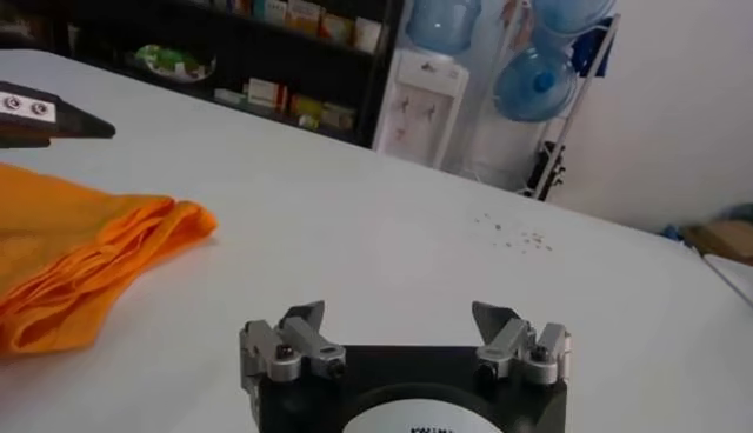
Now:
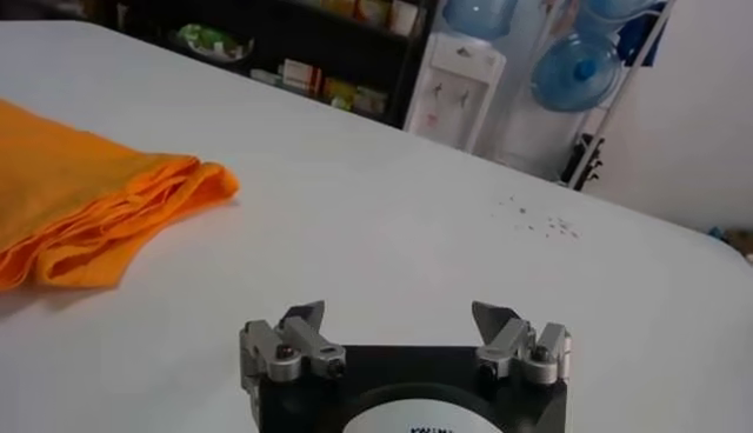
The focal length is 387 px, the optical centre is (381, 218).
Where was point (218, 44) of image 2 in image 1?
[179, 64]
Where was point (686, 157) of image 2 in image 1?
[640, 159]
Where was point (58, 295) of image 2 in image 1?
[28, 363]
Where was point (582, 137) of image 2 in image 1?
[545, 144]
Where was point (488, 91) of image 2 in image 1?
[454, 104]
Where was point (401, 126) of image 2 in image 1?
[371, 142]
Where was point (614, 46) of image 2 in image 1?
[569, 59]
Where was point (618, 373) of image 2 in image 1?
[601, 387]
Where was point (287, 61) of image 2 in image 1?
[252, 80]
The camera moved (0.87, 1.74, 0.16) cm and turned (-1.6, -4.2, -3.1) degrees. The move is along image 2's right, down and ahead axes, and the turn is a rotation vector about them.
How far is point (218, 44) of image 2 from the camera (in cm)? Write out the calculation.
In image 1: (179, 64)
Lens distortion: small
Corrected for the turn = (179, 64) rotated by (1.6, 4.2, 3.1) degrees = (220, 47)
Shift in y = 47 - 44 = 3 px, too small to triangulate
Depth by eye ≈ 174.7 cm
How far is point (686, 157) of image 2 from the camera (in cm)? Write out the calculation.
In image 1: (640, 159)
Lens distortion: small
Corrected for the turn = (640, 159) rotated by (1.6, 4.2, 3.1) degrees = (688, 160)
Shift in y = 160 - 157 = 3 px, too small to triangulate
Depth by eye ≈ 171.8 cm
